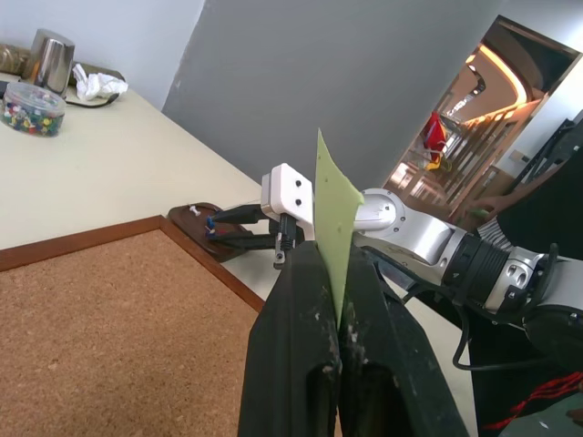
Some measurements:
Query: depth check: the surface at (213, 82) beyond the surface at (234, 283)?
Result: Yep.
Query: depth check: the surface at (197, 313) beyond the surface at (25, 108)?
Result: Nope.
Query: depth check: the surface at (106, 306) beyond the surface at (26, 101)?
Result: Nope.
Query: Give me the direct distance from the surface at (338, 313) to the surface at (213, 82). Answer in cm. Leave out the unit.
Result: 85.1
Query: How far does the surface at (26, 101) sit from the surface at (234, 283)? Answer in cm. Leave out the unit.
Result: 32.7
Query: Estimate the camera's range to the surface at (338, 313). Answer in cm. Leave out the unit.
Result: 6.6
